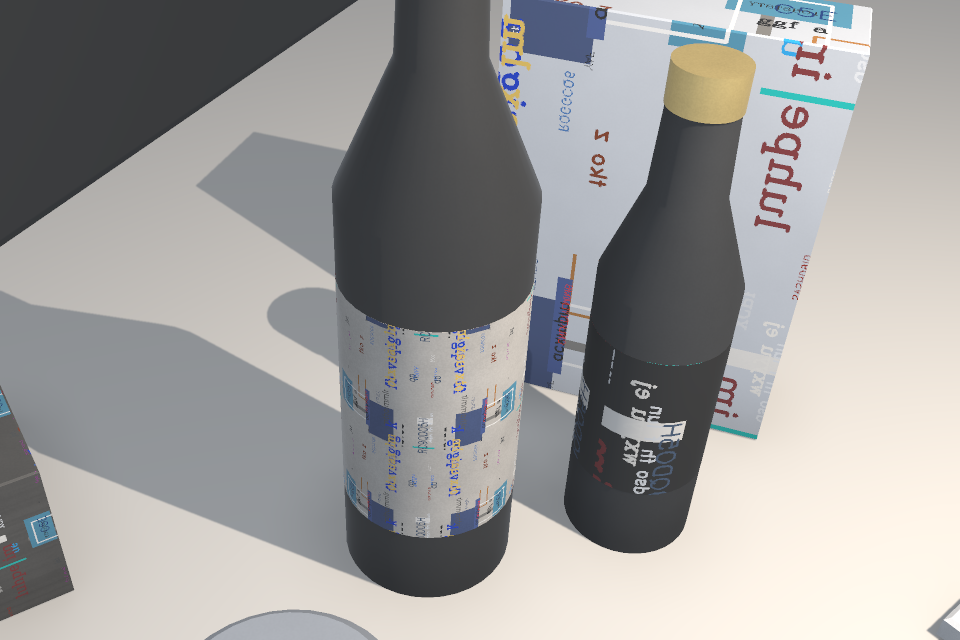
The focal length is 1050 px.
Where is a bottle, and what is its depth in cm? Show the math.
Pixel: (663, 317)
Edge pixels: (595, 279), (738, 315)
Size in the image = √((738 − 595)² + (315 − 279)²) = 147 px
Real size ≈ 5.8 cm
Distance = focal length × real size ÷ size in the image = 1050 × 5.8 ÷ 147 = 41.4 cm
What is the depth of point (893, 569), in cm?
48.9
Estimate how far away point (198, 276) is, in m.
0.643
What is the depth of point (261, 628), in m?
0.318
